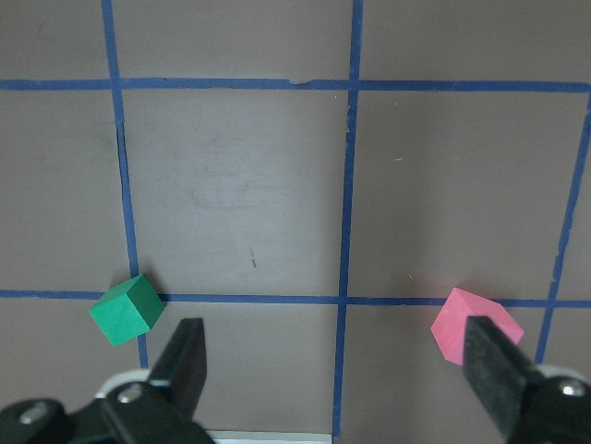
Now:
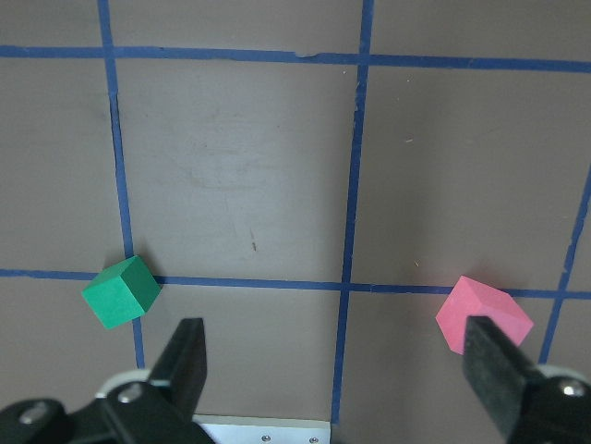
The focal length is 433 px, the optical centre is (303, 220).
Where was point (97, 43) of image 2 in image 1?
[105, 75]
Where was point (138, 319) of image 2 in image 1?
[143, 336]
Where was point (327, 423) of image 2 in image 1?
[328, 436]
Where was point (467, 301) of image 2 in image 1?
[460, 311]
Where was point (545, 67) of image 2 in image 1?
[524, 89]
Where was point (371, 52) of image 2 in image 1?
[361, 78]
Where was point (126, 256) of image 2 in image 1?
[132, 275]
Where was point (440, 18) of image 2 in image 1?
[423, 45]
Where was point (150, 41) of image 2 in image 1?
[153, 72]
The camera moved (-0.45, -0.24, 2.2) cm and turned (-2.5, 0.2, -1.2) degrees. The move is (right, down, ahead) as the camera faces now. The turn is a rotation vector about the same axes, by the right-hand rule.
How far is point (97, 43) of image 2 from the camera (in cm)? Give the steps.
Same point in image 1: (105, 75)
Lens distortion: small
Without the rotation = (105, 75) rotated by (2.5, -0.2, 1.2) degrees = (103, 49)
Disparity in x = 103 - 97 = 6 px, too small to triangulate
Estimated depth ≈ 40.4 cm
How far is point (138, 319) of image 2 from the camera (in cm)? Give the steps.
Same point in image 1: (143, 336)
Lens distortion: small
Without the rotation = (143, 336) rotated by (2.5, -0.2, 1.2) degrees = (141, 313)
Disparity in y = 313 - 319 = -6 px, too small to triangulate
Estimated depth ≈ 50.6 cm
